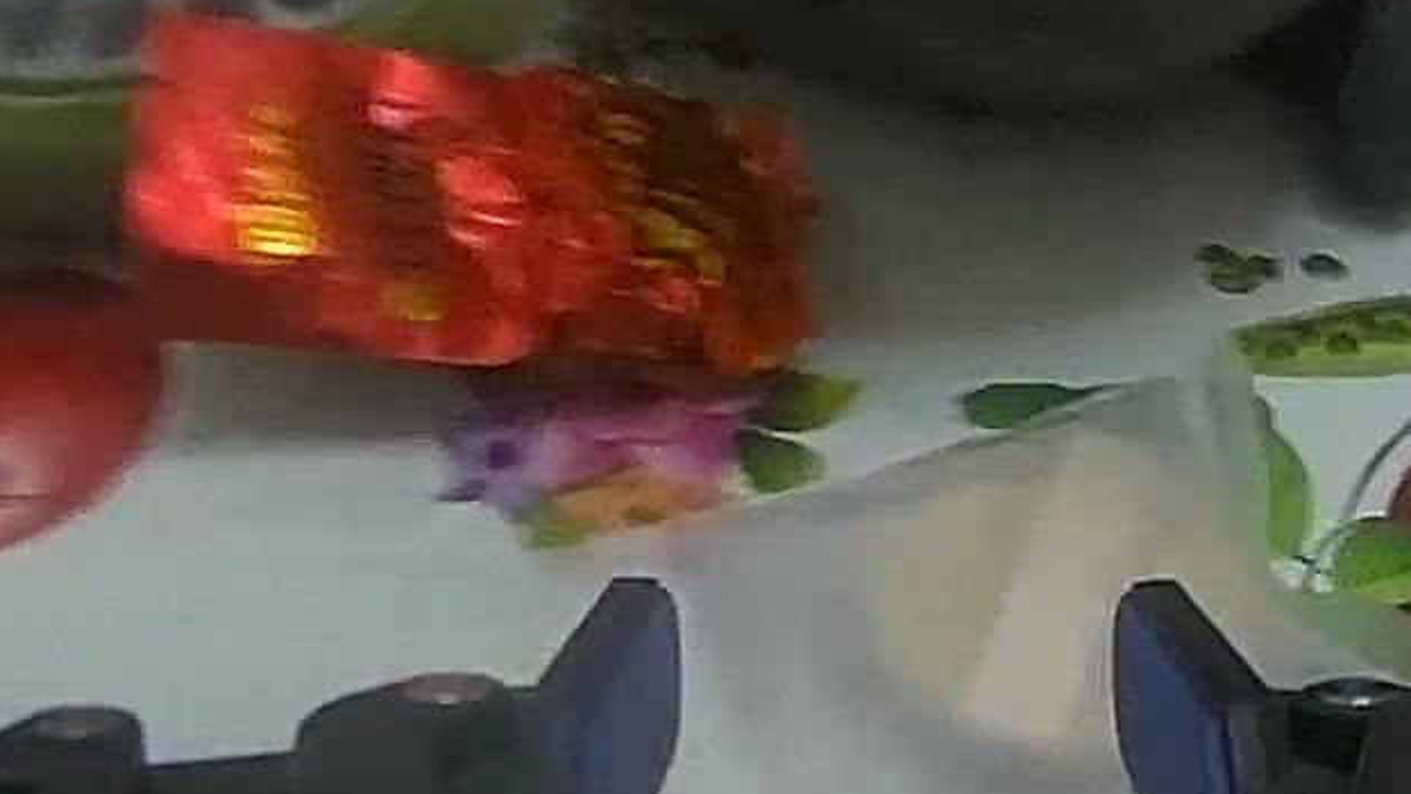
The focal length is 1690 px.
| the crinkled red foil packet near x=318, y=191 end-to-end length | 10.1 cm |
| the crinkled red foil packet near x=318, y=191 depth value | 23.5 cm |
